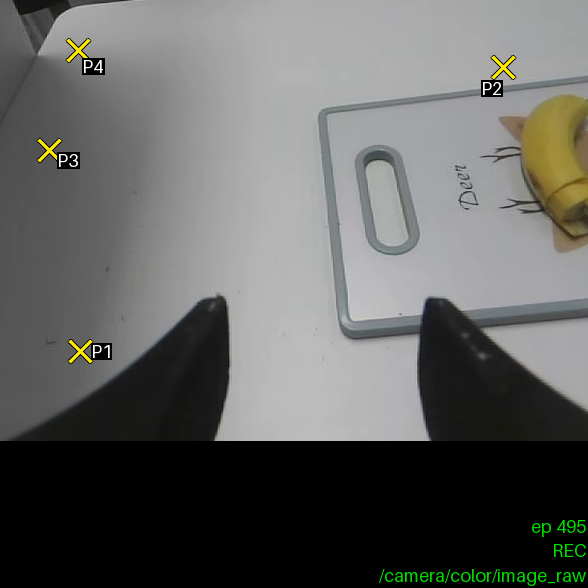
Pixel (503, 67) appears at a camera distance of 49.6 cm.
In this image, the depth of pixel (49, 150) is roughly 48.9 cm.
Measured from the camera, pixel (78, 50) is 57.7 cm away.
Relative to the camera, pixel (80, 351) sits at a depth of 36.8 cm.
